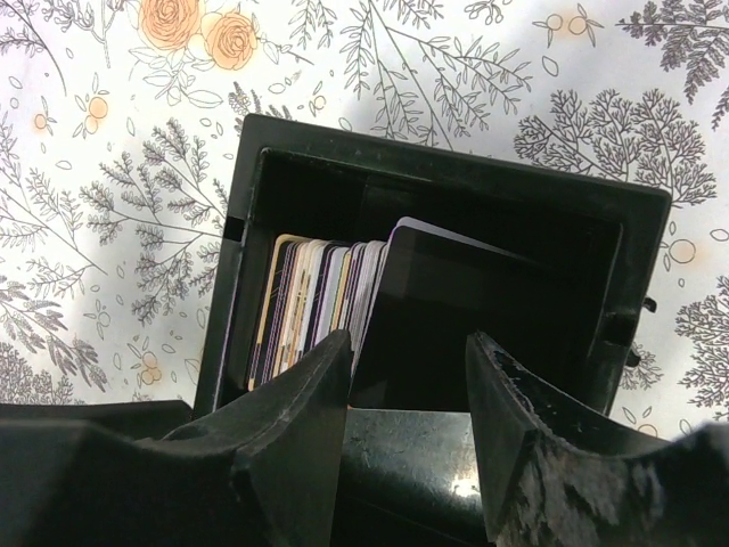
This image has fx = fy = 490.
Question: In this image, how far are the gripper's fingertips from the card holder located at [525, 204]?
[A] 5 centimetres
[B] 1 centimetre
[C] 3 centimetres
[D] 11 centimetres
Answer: [A]

